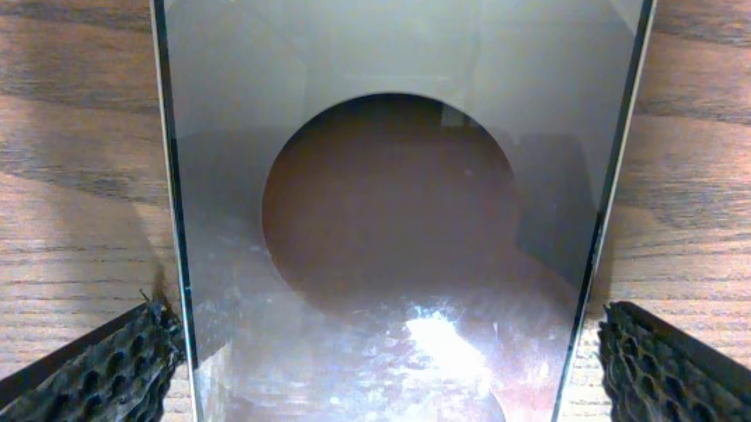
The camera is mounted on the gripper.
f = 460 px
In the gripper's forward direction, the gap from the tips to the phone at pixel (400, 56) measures 0.2 in.
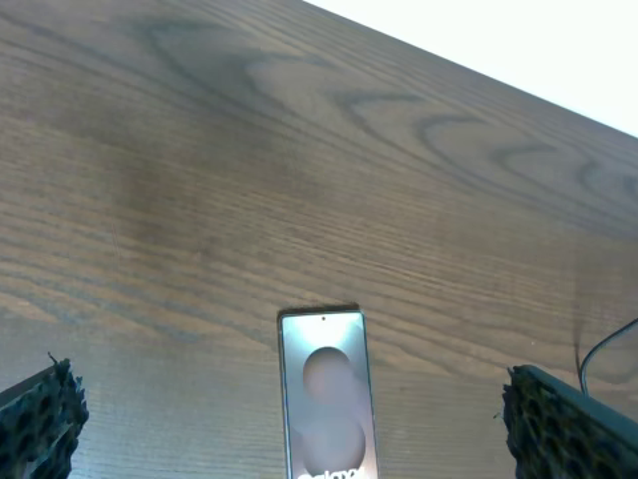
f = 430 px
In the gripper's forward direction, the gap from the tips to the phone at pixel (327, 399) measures 7.4 in.
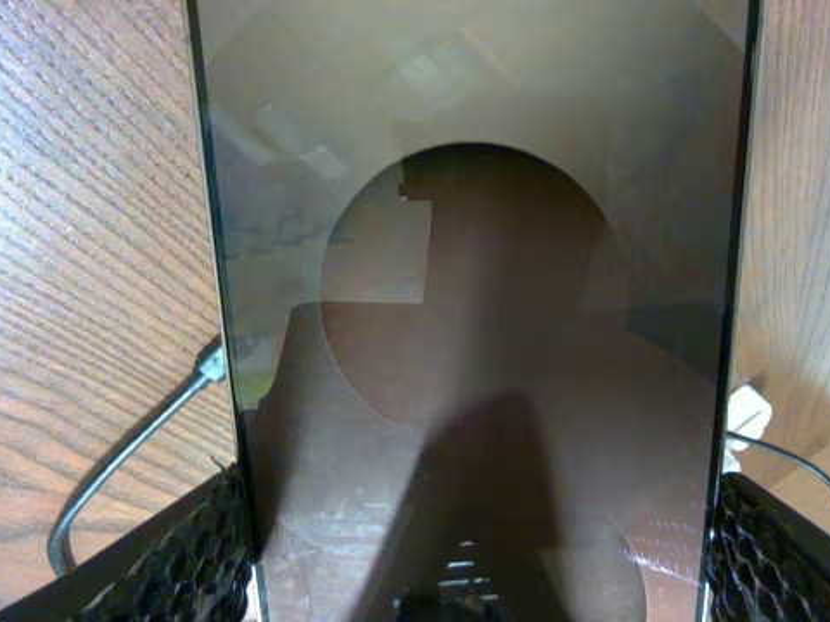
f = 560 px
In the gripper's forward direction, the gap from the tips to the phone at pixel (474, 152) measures 0.4 in.
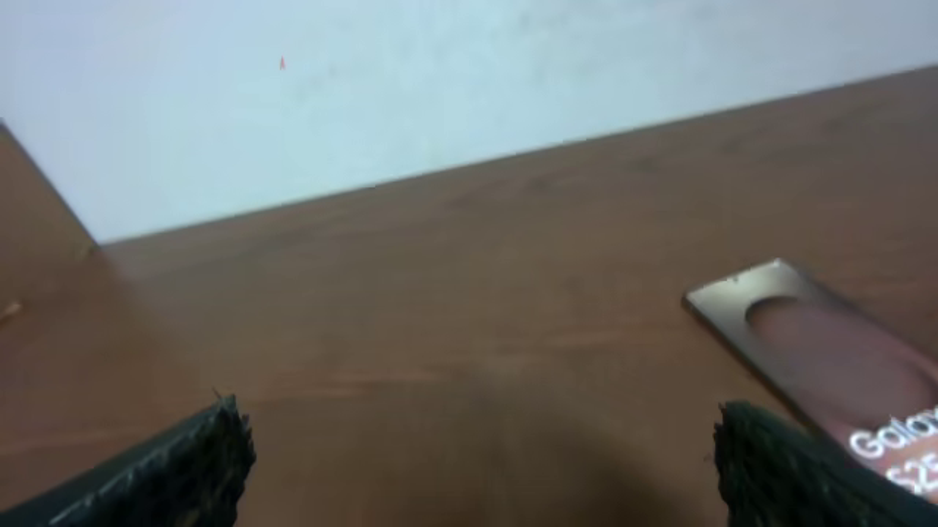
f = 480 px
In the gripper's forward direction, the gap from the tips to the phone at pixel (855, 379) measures 4.8 in.
